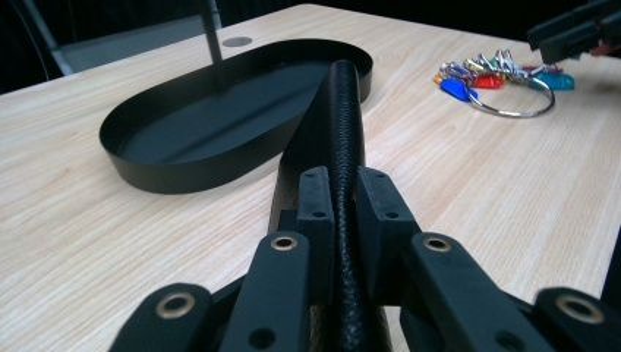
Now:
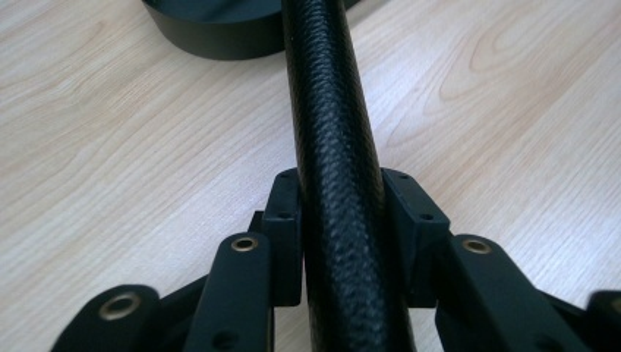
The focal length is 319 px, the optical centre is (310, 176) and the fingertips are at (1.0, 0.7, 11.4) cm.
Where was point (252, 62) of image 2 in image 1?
[193, 195]
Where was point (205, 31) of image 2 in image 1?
[161, 170]
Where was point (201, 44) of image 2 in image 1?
[153, 181]
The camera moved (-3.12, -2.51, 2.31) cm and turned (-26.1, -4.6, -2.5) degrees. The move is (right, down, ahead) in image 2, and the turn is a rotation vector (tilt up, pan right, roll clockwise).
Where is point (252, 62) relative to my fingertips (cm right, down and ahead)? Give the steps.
In image 1: (193, 195)
Lens distortion: small
Corrected for the turn = (193, 195) rotated by (26.1, 4.6, 2.5) degrees = (216, 39)
Disparity in x = 216 − 252 = -36 px
Pixels from centre = 216 − 310 = -94 px
Depth = (focal length × move right − pixels from centre × move ahead) / disparity = (319 × (-3.12) − (-94) × 2.31) / (-36) = (-995.28 − (-217.14)) / (-36) = -778.14 / (-36) = 21.6 cm
Right of the camera = (x − centre x) × depth / focal length = (252 − 310) × 21.6 / 319 = -3.9 cm
Down from the camera = (y − centre y) × depth / focal length = (62 − 176) × 21.6 / 319 = -7.7 cm
Offset = (right, down, depth) − fingertips = (-3.9, -7.7, 21.6) − (1.0, 0.7, 11.4) = (-4.9, -8.4, 10.2) cm
If I closed now, would that point be between the fingertips? no
